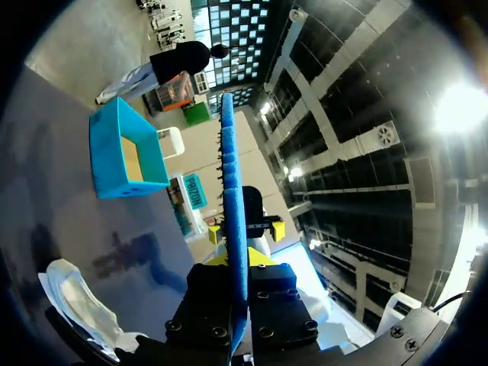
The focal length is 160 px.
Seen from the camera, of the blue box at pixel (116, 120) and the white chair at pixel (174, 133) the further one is the white chair.
